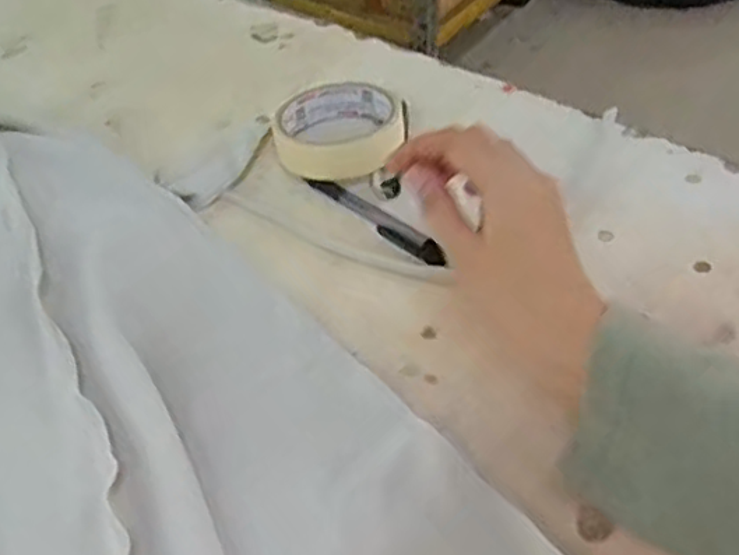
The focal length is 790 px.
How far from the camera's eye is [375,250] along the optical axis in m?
0.48

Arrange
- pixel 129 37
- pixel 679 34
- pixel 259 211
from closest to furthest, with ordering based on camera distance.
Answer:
pixel 259 211, pixel 129 37, pixel 679 34

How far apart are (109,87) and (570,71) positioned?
1.75 m

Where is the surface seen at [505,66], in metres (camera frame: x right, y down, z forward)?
(0.352, -0.549, 2.068)

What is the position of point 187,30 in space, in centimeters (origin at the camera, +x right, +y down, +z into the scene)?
(-15.5, -21.1, 67.2)

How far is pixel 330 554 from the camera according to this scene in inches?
14.07

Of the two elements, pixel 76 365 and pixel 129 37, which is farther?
pixel 129 37

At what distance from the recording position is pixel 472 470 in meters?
0.38

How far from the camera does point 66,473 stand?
1.279 feet

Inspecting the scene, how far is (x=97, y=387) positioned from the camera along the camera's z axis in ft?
1.36

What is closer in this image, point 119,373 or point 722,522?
point 722,522

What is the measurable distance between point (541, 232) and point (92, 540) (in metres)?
0.26

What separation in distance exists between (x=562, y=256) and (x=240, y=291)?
0.19 m

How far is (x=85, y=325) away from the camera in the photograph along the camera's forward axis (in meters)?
0.44

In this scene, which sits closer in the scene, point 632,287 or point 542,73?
point 632,287

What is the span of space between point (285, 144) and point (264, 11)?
0.721ft

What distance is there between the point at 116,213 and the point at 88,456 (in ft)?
0.53

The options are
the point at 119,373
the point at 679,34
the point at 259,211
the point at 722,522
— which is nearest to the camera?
the point at 722,522

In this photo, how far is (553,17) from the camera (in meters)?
2.02

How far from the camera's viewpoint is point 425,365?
429 millimetres

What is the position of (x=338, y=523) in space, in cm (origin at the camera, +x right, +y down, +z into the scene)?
(-1.4, 11.4, 36.5)

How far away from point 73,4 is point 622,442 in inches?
23.90

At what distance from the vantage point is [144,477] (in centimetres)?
38.5
